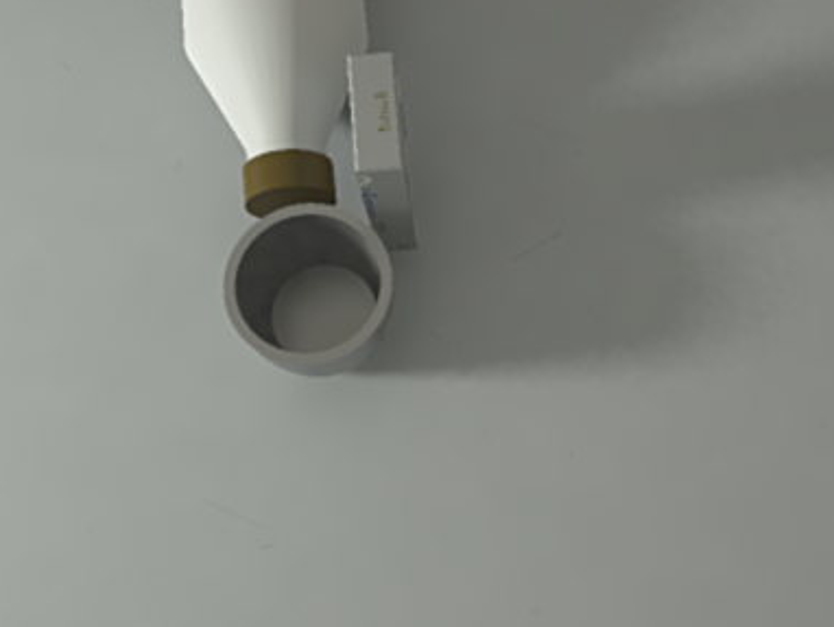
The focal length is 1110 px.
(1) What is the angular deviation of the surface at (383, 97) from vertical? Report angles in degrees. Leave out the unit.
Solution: 89
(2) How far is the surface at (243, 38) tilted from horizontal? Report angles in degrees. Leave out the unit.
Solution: 30
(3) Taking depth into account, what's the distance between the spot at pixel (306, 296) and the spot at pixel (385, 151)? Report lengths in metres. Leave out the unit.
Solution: 0.075
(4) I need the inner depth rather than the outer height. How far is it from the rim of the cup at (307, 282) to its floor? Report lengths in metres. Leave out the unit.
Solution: 0.036
